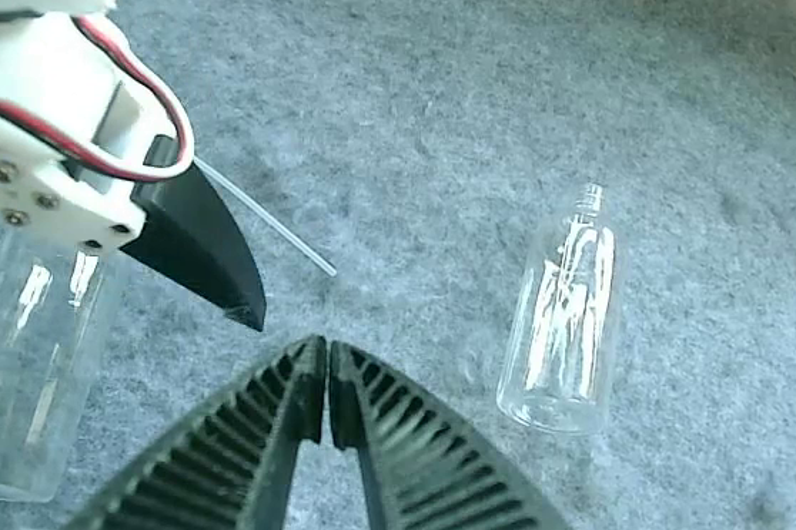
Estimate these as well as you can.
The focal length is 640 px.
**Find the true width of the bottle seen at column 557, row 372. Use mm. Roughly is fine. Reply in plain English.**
Roughly 49 mm.

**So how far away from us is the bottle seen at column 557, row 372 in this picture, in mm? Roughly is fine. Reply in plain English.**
It's about 277 mm away.

